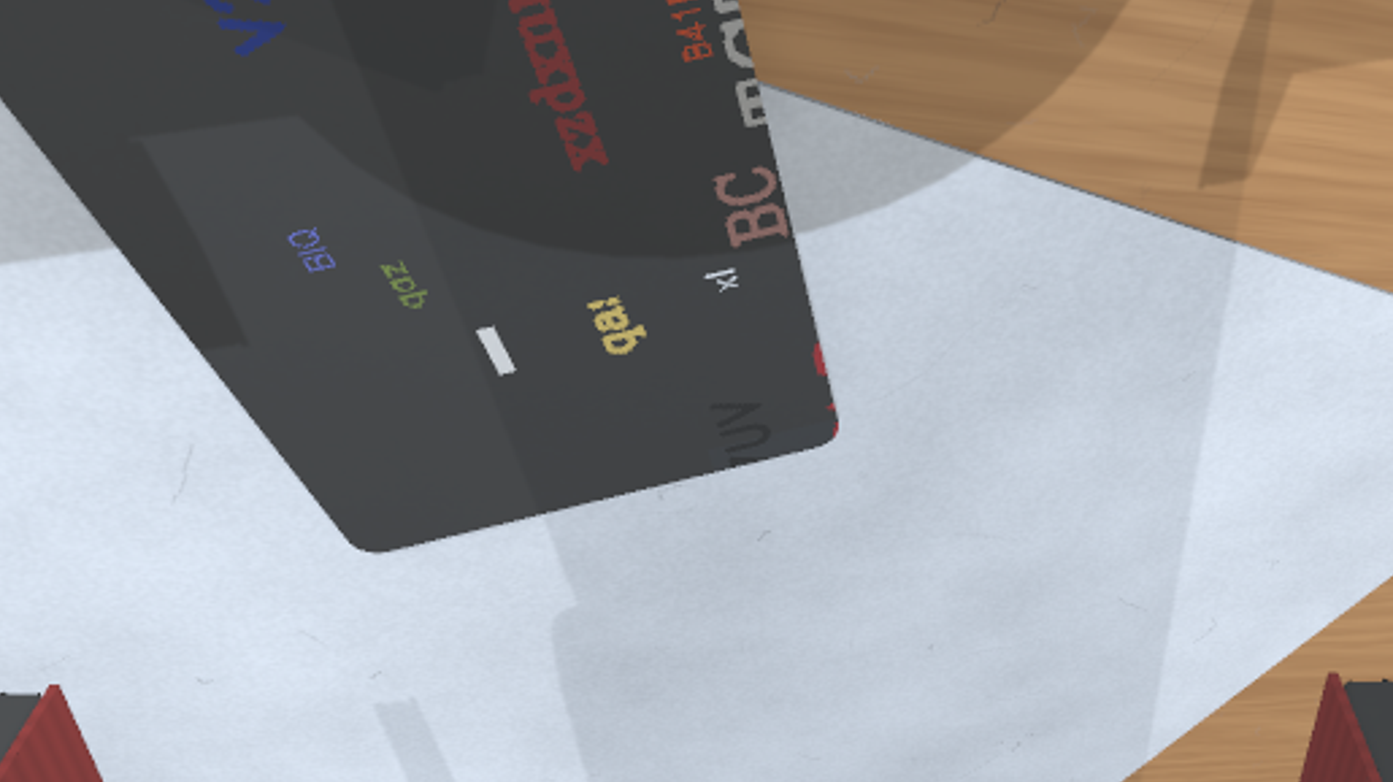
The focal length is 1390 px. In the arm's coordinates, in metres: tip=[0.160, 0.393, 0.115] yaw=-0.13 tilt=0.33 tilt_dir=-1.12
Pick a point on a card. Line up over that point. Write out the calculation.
Card: at (415, 101)
Going straight down, the gripper lands at: (637, 269)
Offset right in the picture ≈ -0.015 m
Offset up in the picture ≈ 0.021 m
Picture right, in the arm's axes = (cos(yaw), sin(yaw)) = (cos(-0.13), sin(-0.13)) = (0.992, -0.130)
Picture up, in the arm's axes = (-sin(yaw), cos(yaw)) = (0.130, 0.992)
Move = offset right * picture right + offset up * picture up = -0.015 * (0.992, -0.130) + 0.021 * (0.130, 0.992) = (-0.012, 0.023) m
New position = tip + move = (0.160, 0.393) + (-0.012, 0.023) = (0.148, 0.416) m
Distance to move = sqrt((-0.012)^2 + 0.023^2) = 0.026 m
Already lined up (within 0.02 m)? 0.026 >= 0.02, so no
